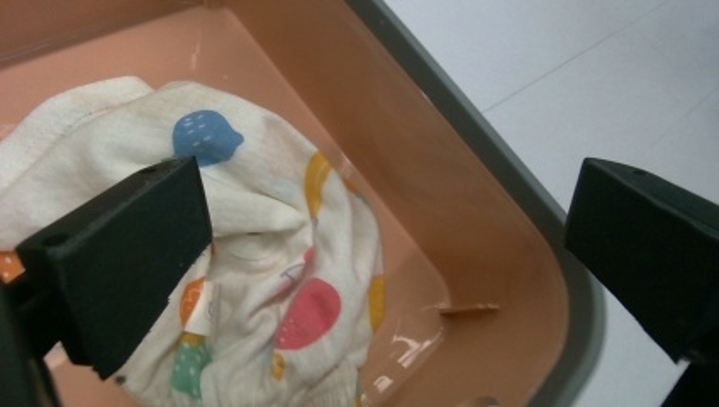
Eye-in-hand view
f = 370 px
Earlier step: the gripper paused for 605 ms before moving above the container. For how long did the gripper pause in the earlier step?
605 ms
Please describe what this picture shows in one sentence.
A crumpled white cloth printed with colourful fruit-like motifs lies in an orange-brown container with a grey rim, with black gripper fingers visible on either side.
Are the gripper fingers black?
Yes, they are black.
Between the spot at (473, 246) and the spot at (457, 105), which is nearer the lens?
spot at (457, 105)
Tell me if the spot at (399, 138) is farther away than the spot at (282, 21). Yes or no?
No.
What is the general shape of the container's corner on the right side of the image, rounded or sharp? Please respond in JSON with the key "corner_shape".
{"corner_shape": "rounded"}
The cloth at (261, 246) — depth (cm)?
16.3
